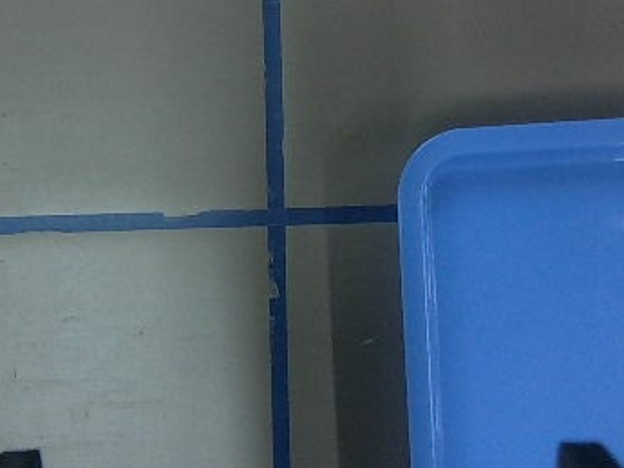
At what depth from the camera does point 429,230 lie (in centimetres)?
49.1

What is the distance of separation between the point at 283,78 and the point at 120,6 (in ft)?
0.332

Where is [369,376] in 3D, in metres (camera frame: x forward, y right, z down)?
(0.504, 0.033, 0.083)

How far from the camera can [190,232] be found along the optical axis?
480mm

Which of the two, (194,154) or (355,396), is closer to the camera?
(194,154)

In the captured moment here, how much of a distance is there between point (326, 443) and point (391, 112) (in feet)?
0.648

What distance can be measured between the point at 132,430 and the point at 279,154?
18.3 cm

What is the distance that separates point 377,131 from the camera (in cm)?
48.3

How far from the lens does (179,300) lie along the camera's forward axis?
0.485 m

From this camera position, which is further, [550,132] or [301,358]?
[301,358]

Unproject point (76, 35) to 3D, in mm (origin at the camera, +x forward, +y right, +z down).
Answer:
(456, -133, -112)

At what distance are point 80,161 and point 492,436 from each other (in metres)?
0.289

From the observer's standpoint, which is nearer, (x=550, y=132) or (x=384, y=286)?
(x=550, y=132)

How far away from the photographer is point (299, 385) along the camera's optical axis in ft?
1.642

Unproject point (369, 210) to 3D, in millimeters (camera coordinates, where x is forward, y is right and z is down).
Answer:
(489, 33, -14)

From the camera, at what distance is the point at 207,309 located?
0.488 m

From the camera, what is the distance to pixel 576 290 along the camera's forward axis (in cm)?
50.8

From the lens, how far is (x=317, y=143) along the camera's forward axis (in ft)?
1.575

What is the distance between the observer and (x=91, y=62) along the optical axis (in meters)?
0.459

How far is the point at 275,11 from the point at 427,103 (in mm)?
102

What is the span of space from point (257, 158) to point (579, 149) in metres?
0.176
